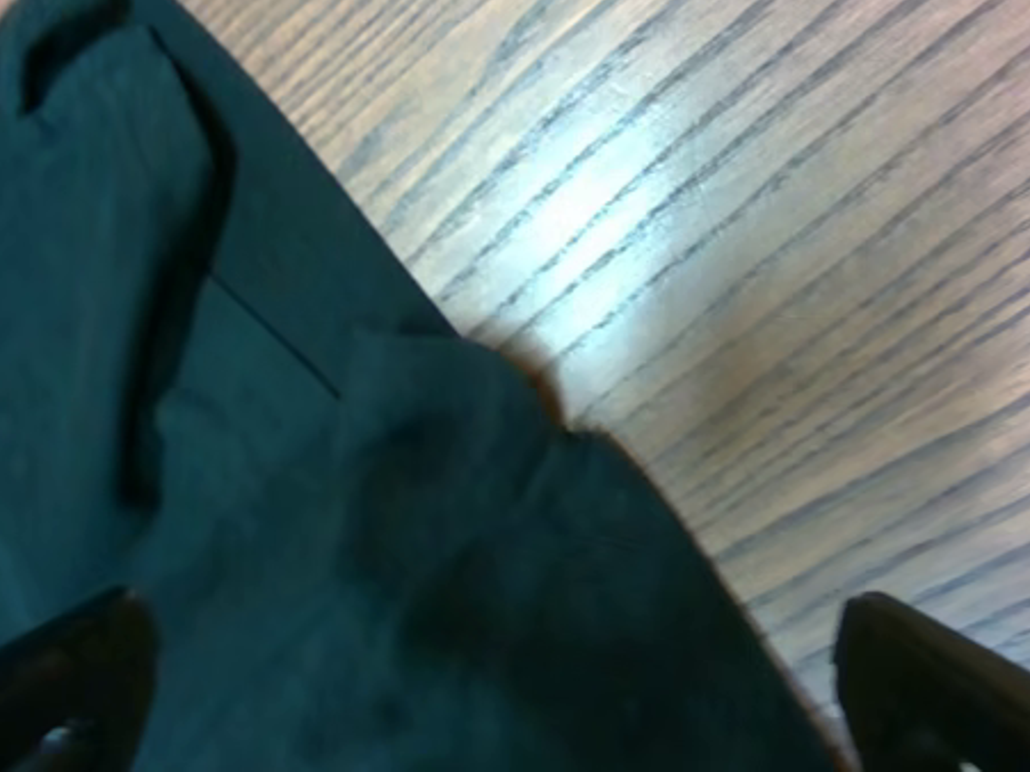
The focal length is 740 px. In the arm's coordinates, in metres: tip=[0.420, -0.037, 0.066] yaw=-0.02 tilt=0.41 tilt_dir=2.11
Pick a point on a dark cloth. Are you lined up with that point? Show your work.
Dark cloth: pixel (126, 382)
Where the gripper would land: (567, 488)
Offset right in the picture ≈ -0.113 m
Offset up in the picture ≈ 0.021 m
Picture right, in the arm's axes = (cos(yaw), sin(yaw)) = (cos(-0.02), sin(-0.02)) = (1.000, -0.020)
Picture up, in the arm's axes = (-sin(yaw), cos(yaw)) = (0.020, 1.000)
Move = offset right · picture right + offset up · picture up = -0.113 · (1.000, -0.020) + 0.021 · (0.020, 1.000) = (-0.113, 0.023) m
Goal = tip + move = (0.420, -0.037) + (-0.113, 0.023) = (0.307, -0.014) m
Distance to move = √((-0.113)² + 0.023²) = 0.115 m
Lined up (within 0.02 m)? 0.115 ≥ 0.02, so no
